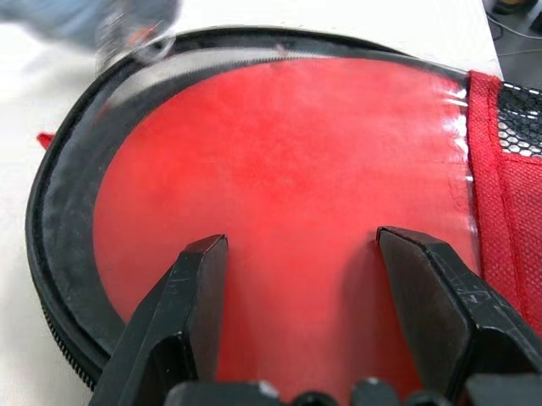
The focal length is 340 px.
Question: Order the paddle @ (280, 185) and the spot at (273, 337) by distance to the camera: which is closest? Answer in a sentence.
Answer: Between the paddle @ (280, 185) and the spot at (273, 337), the lens is nearest to the spot at (273, 337).

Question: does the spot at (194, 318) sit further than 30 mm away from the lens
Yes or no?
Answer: yes

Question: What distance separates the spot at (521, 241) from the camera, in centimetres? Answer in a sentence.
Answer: Seen from the camera, the spot at (521, 241) lies at a depth of 9.9 cm.

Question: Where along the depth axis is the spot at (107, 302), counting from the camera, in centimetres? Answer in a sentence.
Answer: The camera sees the spot at (107, 302) at a depth of 9.7 cm.

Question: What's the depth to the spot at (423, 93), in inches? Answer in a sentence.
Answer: Measured from the camera, the spot at (423, 93) is 5.7 in away.

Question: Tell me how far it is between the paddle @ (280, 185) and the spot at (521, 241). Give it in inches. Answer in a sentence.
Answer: The spot at (521, 241) lies at a distance from the paddle @ (280, 185) of about 3.1 in.

